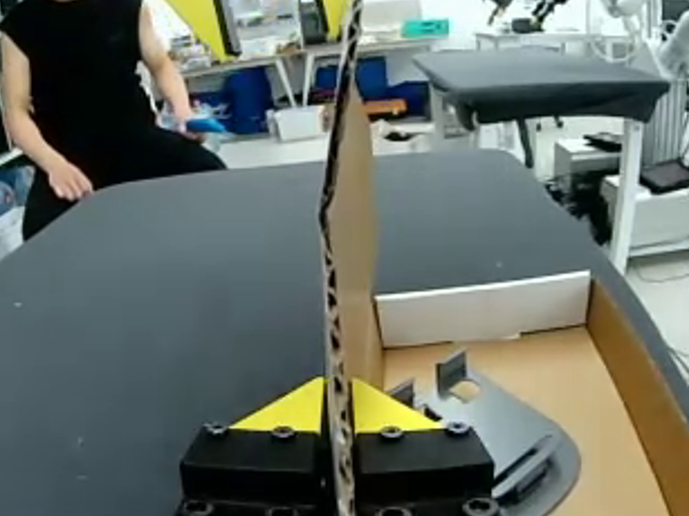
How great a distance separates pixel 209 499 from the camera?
0.07m

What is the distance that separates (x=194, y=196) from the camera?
61.5cm

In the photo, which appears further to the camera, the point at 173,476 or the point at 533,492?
the point at 173,476

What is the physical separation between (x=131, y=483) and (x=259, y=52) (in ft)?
14.71

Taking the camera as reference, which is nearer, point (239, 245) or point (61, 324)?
point (61, 324)

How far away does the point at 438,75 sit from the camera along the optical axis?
1.41 metres

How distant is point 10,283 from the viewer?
0.44 metres

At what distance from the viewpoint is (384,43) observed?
4021 millimetres

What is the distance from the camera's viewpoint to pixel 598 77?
3.904 feet

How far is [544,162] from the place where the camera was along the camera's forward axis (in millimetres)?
2318

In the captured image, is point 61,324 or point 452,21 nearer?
point 61,324

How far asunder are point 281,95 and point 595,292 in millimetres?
4549

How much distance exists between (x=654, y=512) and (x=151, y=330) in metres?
0.34

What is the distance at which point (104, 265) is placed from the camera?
0.46 m

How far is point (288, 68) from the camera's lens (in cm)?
428.5

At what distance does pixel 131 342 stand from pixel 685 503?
35.8cm

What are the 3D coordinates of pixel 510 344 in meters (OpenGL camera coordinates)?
(0.102, -0.055, -0.279)

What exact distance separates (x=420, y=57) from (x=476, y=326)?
1.89m

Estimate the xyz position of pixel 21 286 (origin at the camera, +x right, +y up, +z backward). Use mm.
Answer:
(-354, -40, -434)

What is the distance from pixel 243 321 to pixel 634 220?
159.5cm

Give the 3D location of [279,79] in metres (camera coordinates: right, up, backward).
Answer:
(-0.634, 1.722, -4.334)

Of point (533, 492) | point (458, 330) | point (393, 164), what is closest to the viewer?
point (533, 492)

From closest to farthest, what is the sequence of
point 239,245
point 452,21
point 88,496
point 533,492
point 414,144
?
point 533,492
point 88,496
point 239,245
point 414,144
point 452,21
